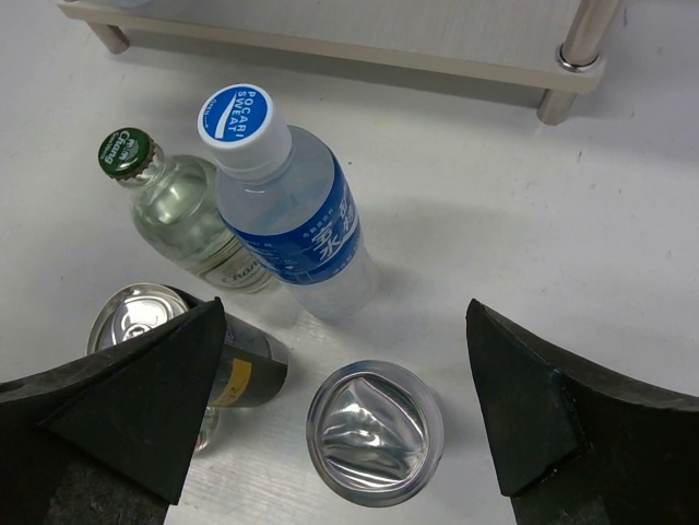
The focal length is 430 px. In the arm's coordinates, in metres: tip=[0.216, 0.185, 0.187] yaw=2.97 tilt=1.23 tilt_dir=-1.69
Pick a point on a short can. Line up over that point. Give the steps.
Short can: at (374, 432)
Going straight down, the gripper lands at: (391, 368)
Error right in the picture ~ 0.006 m (as if seen from straight overhead; perspective puts the point's pixel left of the landing spot)
Error up in the picture ~ -0.040 m
Picture right, in the arm's axes = (cos(yaw), sin(yaw)) = (cos(2.97), sin(2.97)) = (-0.985, 0.171)
Picture up, in the arm's axes = (-sin(yaw), cos(yaw)) = (-0.171, -0.985)
Move = error right * picture right + error up * picture up = 0.006 * (-0.985, 0.171) + (-0.040) * (-0.171, -0.985) = (0.001, 0.040) m
Goal = tip + move = (0.216, 0.185) + (0.001, 0.040) = (0.217, 0.225) m
Length of the move = sqrt(0.001**2 + 0.040**2) = 0.040 m
Lined up already (within 0.02 m)? 0.040 >= 0.02, so no
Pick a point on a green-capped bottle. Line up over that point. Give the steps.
Green-capped bottle: at (180, 209)
Going straight down, the gripper lands at: (391, 368)
Error right in the picture ~ -0.103 m
Error up in the picture ~ 0.074 m
Picture right, in the arm's axes = (cos(yaw), sin(yaw)) = (cos(2.97), sin(2.97)) = (-0.985, 0.171)
Picture up, in the arm's axes = (-sin(yaw), cos(yaw)) = (-0.171, -0.985)
Move = error right * picture right + error up * picture up = -0.103 * (-0.985, 0.171) + 0.074 * (-0.171, -0.985) = (0.089, -0.091) m
Goal = tip + move = (0.216, 0.185) + (0.089, -0.091) = (0.305, 0.094) m
Length of the move = sqrt(0.089**2 + (-0.091)**2) = 0.127 m
Lined up already (within 0.02 m)? 0.127 >= 0.02, so no
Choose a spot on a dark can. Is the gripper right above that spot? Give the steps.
Dark can: at (253, 366)
Going straight down, the gripper lands at: (391, 368)
Error right in the picture ~ -0.076 m
Error up in the picture ~ -0.006 m
Picture right, in the arm's axes = (cos(yaw), sin(yaw)) = (cos(2.97), sin(2.97)) = (-0.985, 0.171)
Picture up, in the arm's axes = (-sin(yaw), cos(yaw)) = (-0.171, -0.985)
Move = error right * picture right + error up * picture up = -0.076 * (-0.985, 0.171) + (-0.006) * (-0.171, -0.985) = (0.076, -0.007) m
Goal = tip + move = (0.216, 0.185) + (0.076, -0.007) = (0.292, 0.178) m
Length of the move = sqrt(0.076**2 + (-0.007)**2) = 0.076 m
Lined up (within 0.02 m)? 0.076 >= 0.02, so no
